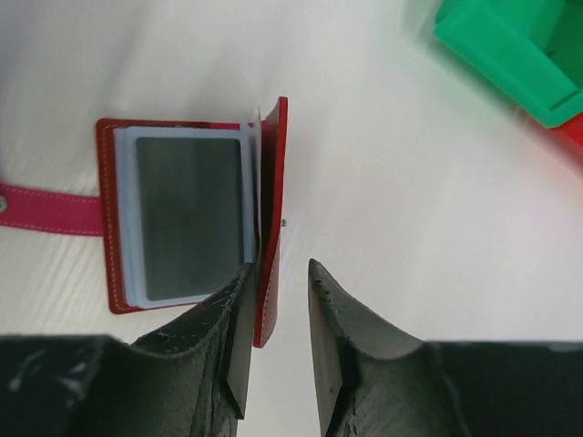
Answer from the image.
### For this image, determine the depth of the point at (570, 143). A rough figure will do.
About 27 centimeters

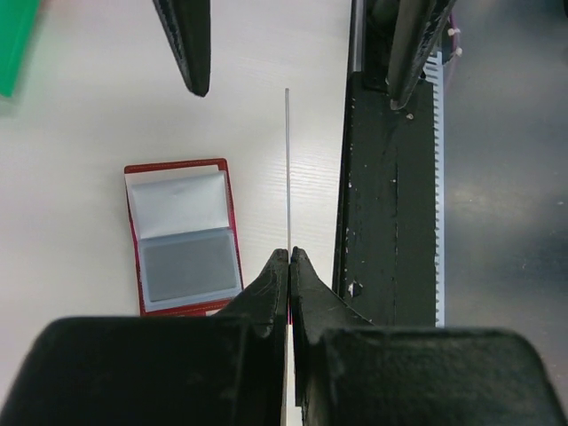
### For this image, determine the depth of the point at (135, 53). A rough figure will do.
About 38 centimeters

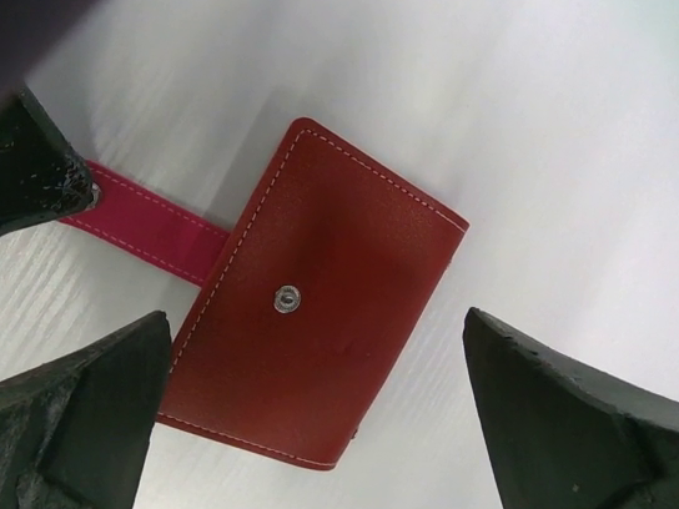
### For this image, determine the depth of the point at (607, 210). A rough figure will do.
About 22 centimeters

